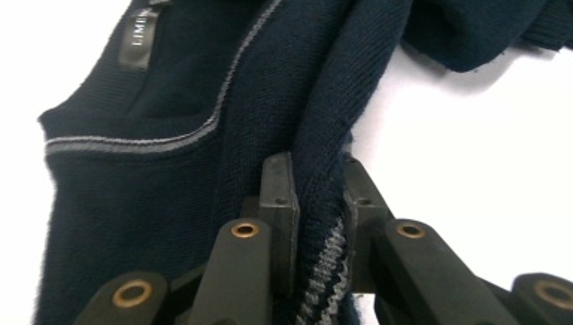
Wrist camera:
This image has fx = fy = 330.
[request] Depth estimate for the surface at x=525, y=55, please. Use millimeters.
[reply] It's roughly 203 millimeters from the lens.
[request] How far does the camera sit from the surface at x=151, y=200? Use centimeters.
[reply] 12.0 centimeters or so.
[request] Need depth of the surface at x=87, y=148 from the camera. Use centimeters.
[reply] 12.4 centimeters.
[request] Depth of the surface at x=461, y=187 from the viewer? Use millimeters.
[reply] Its depth is about 151 millimeters.
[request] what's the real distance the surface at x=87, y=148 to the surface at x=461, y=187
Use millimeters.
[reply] Estimated: 162 millimeters.
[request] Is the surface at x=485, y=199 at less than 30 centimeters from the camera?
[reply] yes
